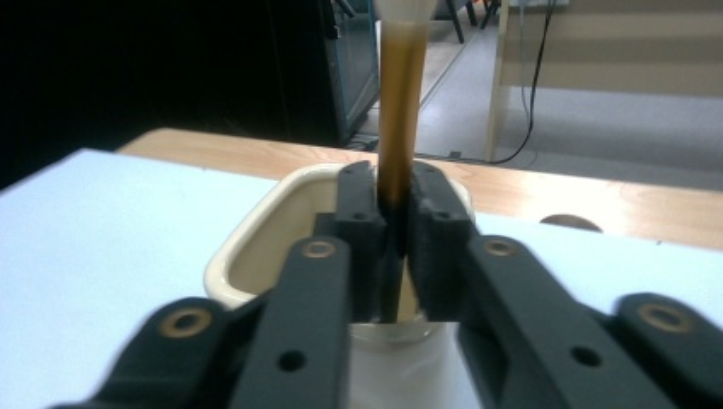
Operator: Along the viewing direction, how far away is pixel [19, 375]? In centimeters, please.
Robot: 22.6 cm
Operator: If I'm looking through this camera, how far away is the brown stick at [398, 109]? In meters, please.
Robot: 0.092 m
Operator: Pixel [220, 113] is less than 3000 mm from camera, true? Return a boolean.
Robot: True
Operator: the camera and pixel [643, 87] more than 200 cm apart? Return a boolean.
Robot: False
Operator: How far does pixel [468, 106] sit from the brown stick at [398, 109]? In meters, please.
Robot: 2.132 m
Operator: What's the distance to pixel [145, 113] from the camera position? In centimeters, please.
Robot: 124.8 cm
